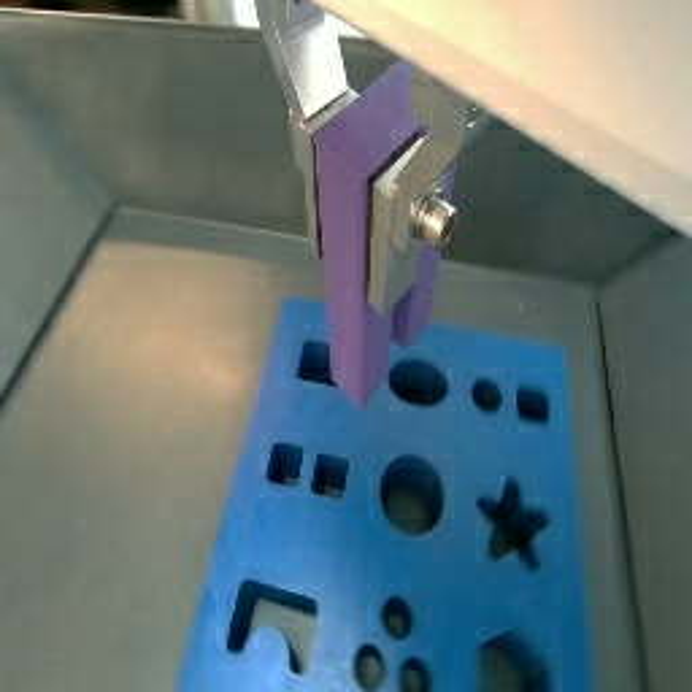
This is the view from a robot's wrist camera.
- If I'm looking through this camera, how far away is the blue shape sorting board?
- 31.2 centimeters
